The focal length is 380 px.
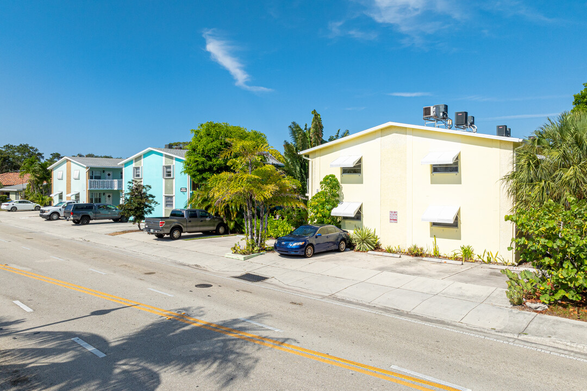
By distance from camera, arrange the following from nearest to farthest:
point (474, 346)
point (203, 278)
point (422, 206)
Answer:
point (474, 346) < point (203, 278) < point (422, 206)

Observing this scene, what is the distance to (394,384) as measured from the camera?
228 inches

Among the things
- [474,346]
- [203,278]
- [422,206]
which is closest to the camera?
[474,346]

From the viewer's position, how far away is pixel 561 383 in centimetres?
595

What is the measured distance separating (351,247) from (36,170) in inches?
2018

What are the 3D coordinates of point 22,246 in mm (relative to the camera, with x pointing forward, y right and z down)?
(20281, -14330, 2717)

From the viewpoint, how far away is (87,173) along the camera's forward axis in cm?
4328

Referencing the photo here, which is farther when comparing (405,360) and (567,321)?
(567,321)

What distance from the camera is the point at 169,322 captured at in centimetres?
856

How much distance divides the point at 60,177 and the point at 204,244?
122ft

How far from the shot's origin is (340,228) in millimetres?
20562

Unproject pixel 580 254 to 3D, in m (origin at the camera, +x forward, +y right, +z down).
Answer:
(8.74, 6.54, 1.34)

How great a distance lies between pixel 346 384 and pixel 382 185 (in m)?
13.9

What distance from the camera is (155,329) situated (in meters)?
8.07

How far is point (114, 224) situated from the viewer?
112ft

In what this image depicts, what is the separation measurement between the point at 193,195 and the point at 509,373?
24242 mm

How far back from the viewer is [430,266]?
1510 centimetres

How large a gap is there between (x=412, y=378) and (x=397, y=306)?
14.8ft

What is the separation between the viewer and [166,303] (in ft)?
33.1

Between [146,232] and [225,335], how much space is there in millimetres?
19049

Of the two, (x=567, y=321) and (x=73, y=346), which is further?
(x=567, y=321)

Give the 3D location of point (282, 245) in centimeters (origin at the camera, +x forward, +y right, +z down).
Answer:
(1730, -50, 224)

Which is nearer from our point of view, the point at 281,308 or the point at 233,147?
the point at 281,308
